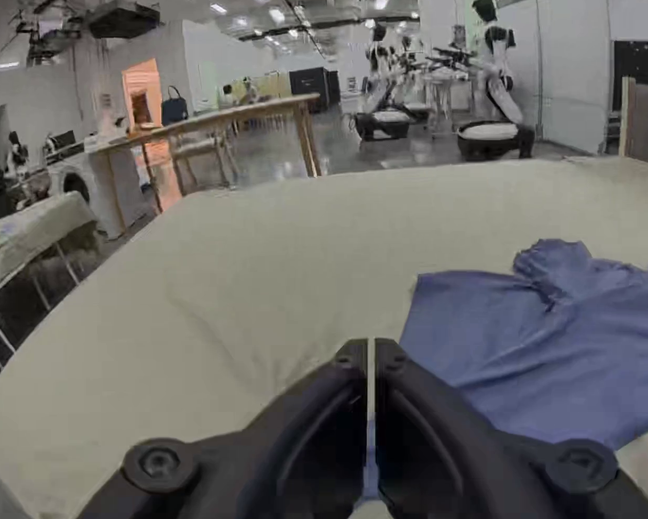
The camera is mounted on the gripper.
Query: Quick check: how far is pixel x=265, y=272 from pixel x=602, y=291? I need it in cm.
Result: 59
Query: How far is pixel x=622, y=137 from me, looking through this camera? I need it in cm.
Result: 80
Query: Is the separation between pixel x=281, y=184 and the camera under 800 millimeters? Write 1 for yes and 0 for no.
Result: 0
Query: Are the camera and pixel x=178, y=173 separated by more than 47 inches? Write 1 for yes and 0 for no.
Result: 1
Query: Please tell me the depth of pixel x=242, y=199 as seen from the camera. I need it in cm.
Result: 99
